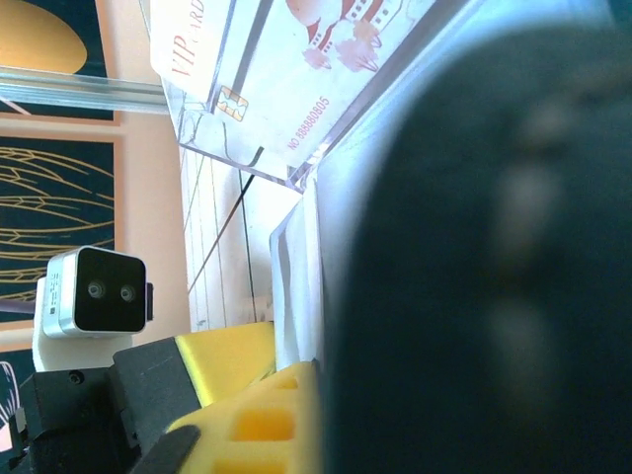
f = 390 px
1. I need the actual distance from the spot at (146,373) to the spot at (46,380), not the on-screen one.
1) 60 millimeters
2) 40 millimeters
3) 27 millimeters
2
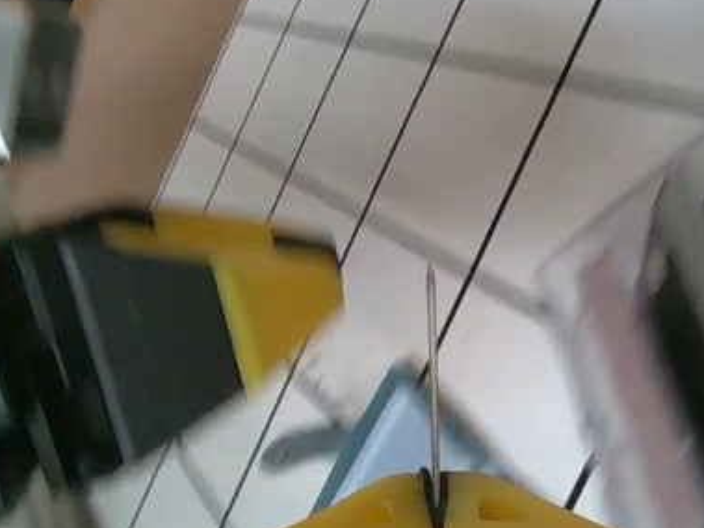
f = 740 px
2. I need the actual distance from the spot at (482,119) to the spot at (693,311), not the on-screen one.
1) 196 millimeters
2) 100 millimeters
1
